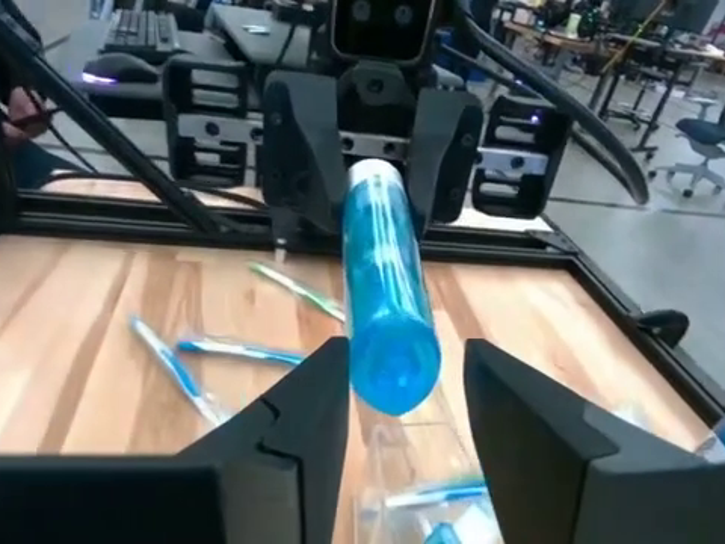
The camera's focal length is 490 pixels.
Prompt: Estimate the distance from the camera to point column 397, row 254. Round it.
Response: 13 cm.

Prompt: Report the depth value at point column 659, row 49. Round it.
Response: 441 cm.

Prompt: Range to point column 416, row 207? Round it.
Response: 17 cm.

Prompt: Quick one: point column 458, row 393 or point column 626, row 24, which is farther out from the camera?
Response: Point column 626, row 24.

Prompt: Camera-to-point column 638, row 257 range? Round it.
Response: 297 cm.

